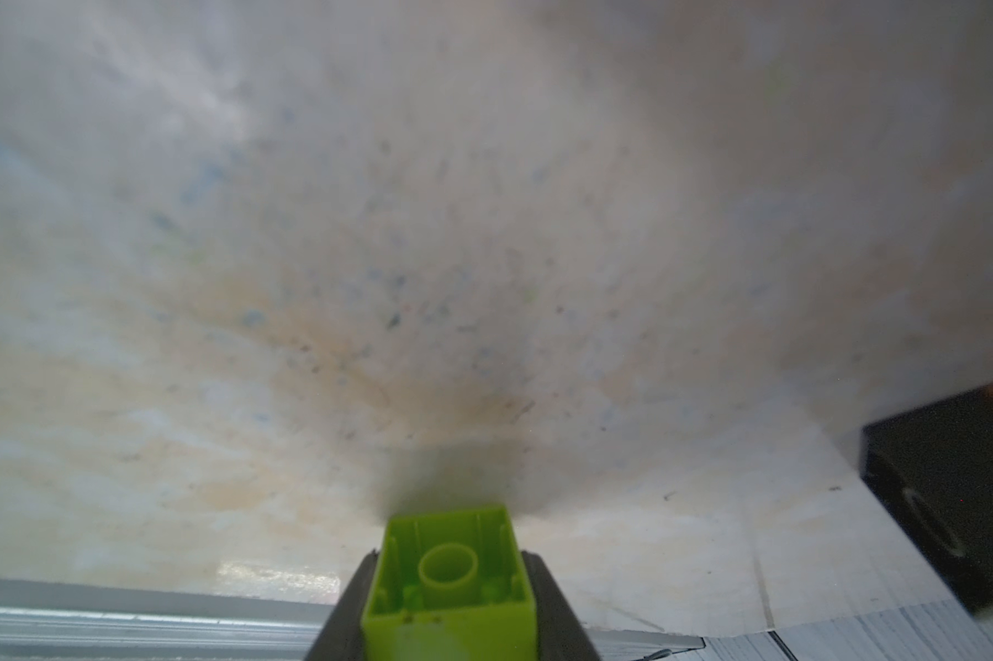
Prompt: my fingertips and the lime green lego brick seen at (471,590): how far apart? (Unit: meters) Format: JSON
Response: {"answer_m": 0.022}

